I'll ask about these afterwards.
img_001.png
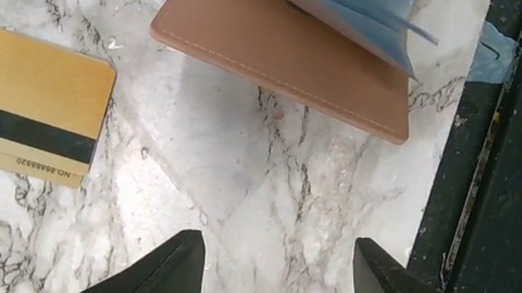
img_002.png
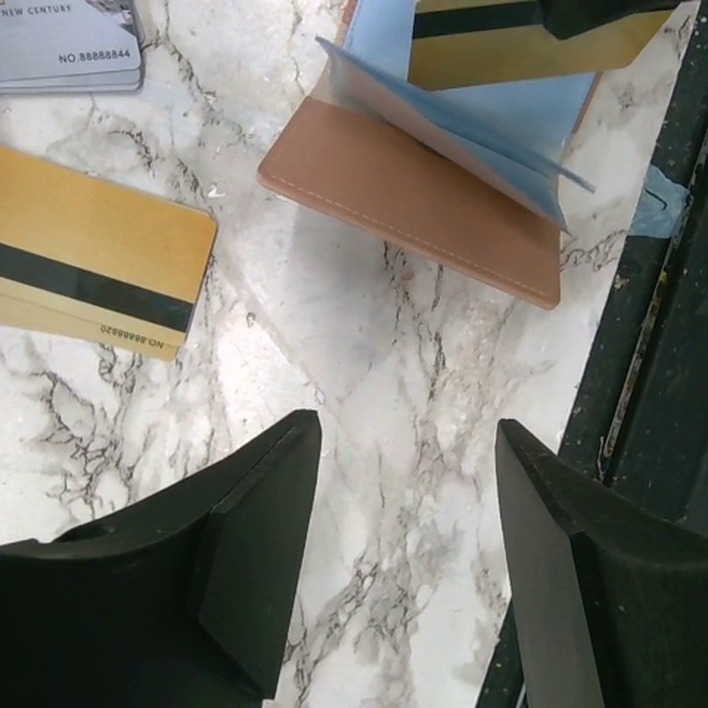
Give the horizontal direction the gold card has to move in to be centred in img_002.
right
